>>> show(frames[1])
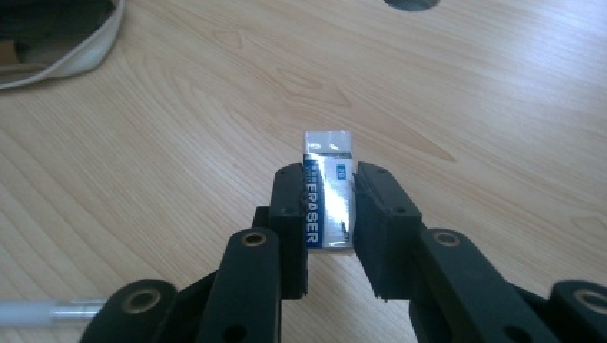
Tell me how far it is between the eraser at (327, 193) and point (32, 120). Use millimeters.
228 mm
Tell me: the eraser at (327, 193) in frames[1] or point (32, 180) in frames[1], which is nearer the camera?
the eraser at (327, 193) in frames[1]
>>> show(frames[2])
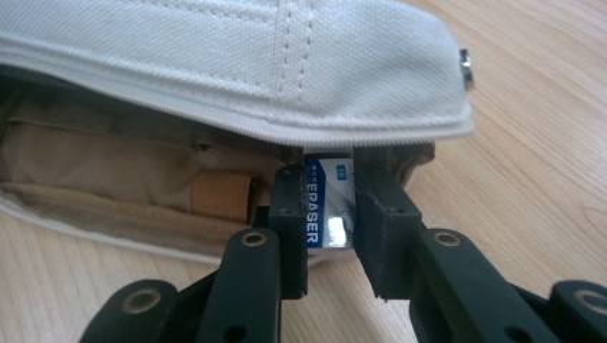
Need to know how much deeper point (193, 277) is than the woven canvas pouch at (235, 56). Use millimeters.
55 mm
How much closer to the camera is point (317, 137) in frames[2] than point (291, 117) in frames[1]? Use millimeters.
124 mm
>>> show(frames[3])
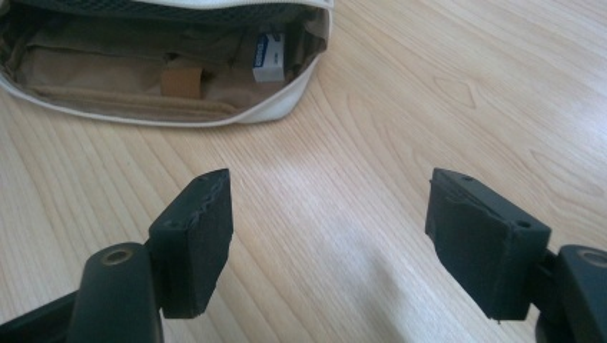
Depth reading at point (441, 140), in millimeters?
173 mm
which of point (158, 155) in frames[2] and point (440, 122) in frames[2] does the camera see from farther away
point (158, 155) in frames[2]
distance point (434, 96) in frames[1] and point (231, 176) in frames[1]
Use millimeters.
141 mm
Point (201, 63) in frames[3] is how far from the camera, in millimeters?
202 mm
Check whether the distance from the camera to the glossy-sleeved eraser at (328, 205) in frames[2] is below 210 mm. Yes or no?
yes
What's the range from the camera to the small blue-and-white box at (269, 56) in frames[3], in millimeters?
186 mm
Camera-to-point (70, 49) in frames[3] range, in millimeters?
214 mm
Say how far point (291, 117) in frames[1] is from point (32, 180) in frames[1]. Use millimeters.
162 mm
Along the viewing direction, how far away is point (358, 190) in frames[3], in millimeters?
162 mm
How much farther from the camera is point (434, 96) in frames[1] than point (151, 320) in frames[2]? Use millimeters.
156 mm
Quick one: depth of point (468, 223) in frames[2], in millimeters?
133 mm
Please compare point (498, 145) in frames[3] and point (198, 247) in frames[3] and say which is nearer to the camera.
point (198, 247) in frames[3]
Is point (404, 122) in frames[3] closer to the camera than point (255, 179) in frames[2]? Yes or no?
no
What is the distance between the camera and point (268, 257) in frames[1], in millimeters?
63 mm
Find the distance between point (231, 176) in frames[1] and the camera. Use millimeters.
182 mm
